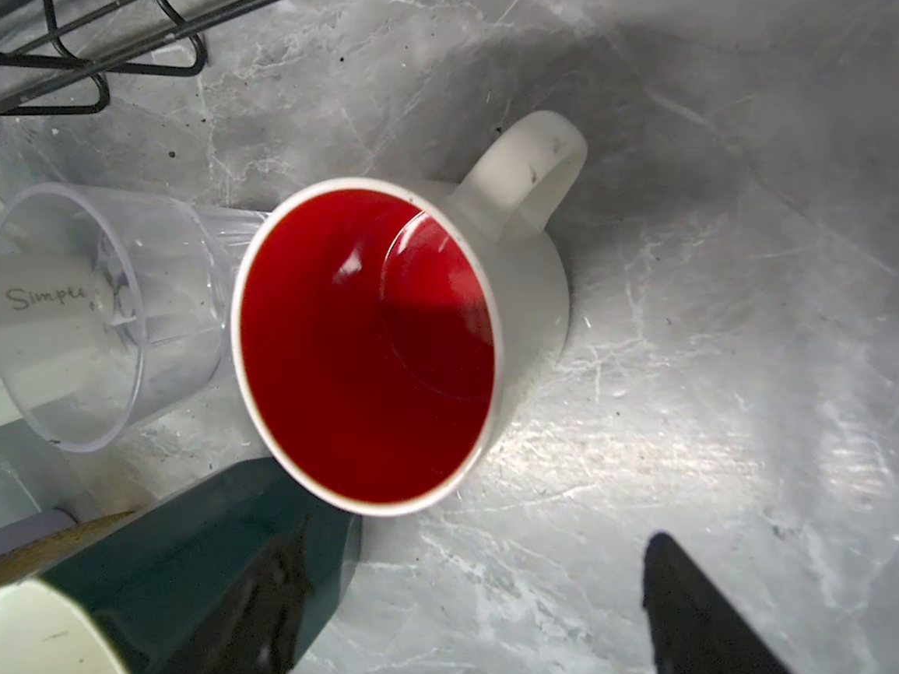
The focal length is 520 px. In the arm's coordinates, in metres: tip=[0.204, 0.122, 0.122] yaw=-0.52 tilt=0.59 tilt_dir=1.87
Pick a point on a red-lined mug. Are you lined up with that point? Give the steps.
Red-lined mug: at (402, 299)
Spot straight below the gripper: (590, 384)
Offset right in the picture ≈ -0.073 m
Offset up in the picture ≈ 0.027 m
Picture right, in the arm's axes = (cos(yaw), sin(yaw)) = (cos(-0.52), sin(-0.52)) = (0.868, -0.497)
Picture up, in the arm's axes = (-sin(yaw), cos(yaw)) = (0.497, 0.868)
Move = offset right × picture right + offset up × picture up = -0.073 × (0.868, -0.497) + 0.027 × (0.497, 0.868) = (-0.050, 0.060) m
Goal = tip + move = (0.204, 0.122) + (-0.050, 0.060) = (0.154, 0.182) m
Distance to move = √((-0.050)² + 0.060²) = 0.078 m
Lined up (within 0.02 m)? 0.078 ≥ 0.02, so no
